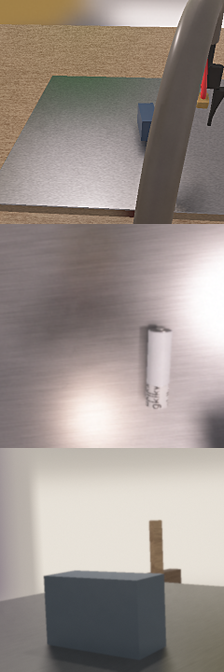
Quick one: depth of the spot at pixel (73, 396) in millimeters? Answer in a sentence.
By my estimate, the spot at pixel (73, 396) is 239mm from the camera.
What's the distance from my viewpoint to the battery located at (158, 368) in millimeters? Answer in a sentence.
The battery located at (158, 368) has a depth from the camera of 224mm.
How long would a straight line from the battery located at (158, 368) to the spot at pixel (162, 245) be in millimeters? Answer in a sentence.
The battery located at (158, 368) and the spot at pixel (162, 245) are 72mm apart.
How far is the spot at pixel (15, 422) from me, looking through this camera in millimeters? Answer in a sentence.
In this image, the depth of the spot at pixel (15, 422) is roughly 241mm.
What is the depth value of the spot at pixel (201, 374) in millimeters? Answer in a sentence.
The distance between the lens and the spot at pixel (201, 374) is 242mm.
How far does the camera sit from the spot at pixel (20, 340) in millimeters? Answer in a sentence.
The camera sees the spot at pixel (20, 340) at a depth of 229mm.
